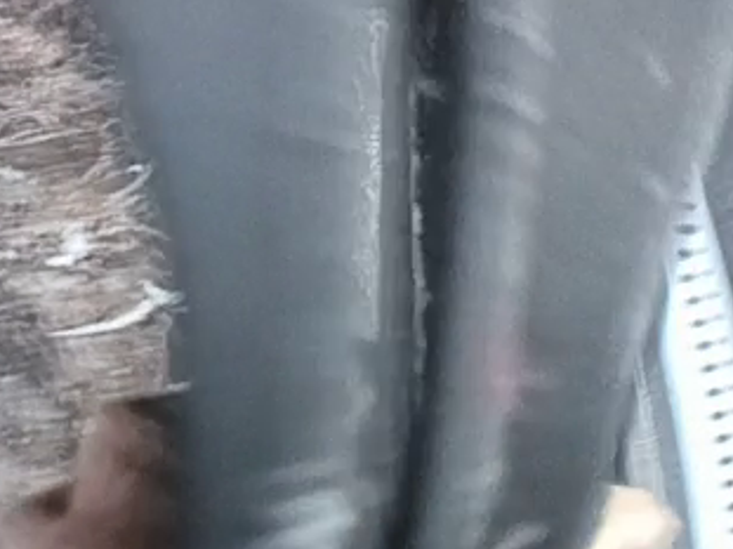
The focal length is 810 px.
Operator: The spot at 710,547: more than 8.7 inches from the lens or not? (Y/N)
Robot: Y.
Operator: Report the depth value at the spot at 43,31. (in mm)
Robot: ~349 millimeters.
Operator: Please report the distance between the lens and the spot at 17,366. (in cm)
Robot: ~30.3 centimeters.
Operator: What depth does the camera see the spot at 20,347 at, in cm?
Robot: ~30.6 centimeters.
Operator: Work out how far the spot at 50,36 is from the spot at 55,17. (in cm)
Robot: ~1.1 centimeters.
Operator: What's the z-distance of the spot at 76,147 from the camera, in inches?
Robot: ~13.2 inches.
